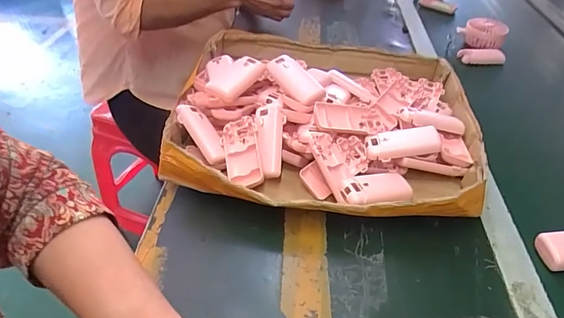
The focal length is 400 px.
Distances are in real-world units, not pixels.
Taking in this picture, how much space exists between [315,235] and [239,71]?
0.948ft

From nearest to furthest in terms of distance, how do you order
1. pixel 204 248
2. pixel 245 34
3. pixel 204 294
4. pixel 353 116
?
1. pixel 204 294
2. pixel 204 248
3. pixel 353 116
4. pixel 245 34

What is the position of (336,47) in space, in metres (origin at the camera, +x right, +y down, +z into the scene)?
(0.103, -0.206, 0.747)

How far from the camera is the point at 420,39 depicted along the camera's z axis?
960mm

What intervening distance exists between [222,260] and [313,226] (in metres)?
0.110

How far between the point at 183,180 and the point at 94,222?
16.6cm

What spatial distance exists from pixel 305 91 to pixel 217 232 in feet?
0.792

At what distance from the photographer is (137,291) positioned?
28.6 cm

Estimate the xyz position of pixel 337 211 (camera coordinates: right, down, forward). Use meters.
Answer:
(0.061, 0.058, 0.435)

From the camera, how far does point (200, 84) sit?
0.603 m

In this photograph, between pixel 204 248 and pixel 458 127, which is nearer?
pixel 204 248

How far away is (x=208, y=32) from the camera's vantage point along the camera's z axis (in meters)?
0.923

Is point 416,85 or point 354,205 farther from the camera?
point 416,85

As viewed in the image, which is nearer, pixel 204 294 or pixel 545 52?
pixel 204 294

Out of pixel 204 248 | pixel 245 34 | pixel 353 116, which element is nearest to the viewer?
pixel 204 248

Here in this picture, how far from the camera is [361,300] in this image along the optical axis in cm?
39.6

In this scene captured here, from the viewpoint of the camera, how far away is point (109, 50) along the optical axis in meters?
0.883

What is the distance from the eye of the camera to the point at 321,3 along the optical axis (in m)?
1.120

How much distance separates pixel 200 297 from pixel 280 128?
215mm

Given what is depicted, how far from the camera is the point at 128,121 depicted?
997 millimetres

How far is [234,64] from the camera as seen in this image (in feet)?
2.016

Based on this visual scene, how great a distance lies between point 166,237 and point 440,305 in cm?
30.3

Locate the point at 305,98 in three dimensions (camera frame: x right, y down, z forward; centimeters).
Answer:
(3.5, -8.5, 57.2)
